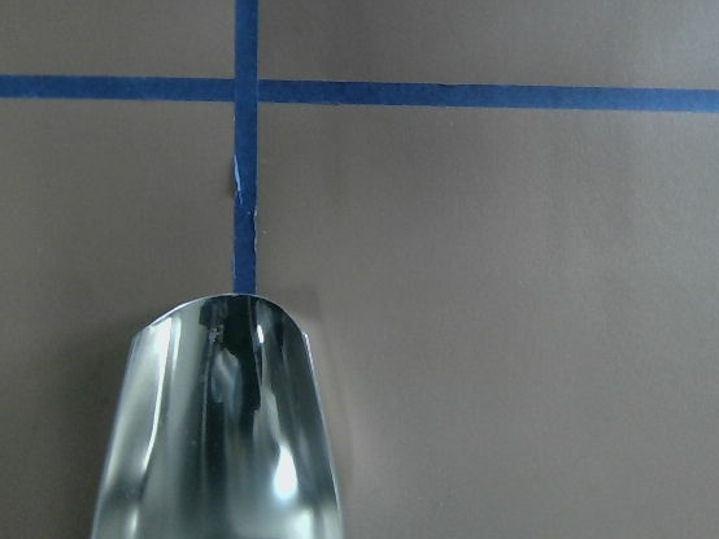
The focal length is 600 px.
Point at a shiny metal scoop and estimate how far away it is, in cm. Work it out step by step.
Position in the image: (221, 455)
Endpoints: (116, 416), (322, 416)
Apparent size = 322 - 116 = 206 px
Physical size ≈ 8.3 cm
Distance = focal length × physical size / apparent size = 600 × 8.3 / 206 = 24.2 cm
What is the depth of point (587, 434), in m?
0.28
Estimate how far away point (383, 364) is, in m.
0.27
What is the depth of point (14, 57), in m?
0.26
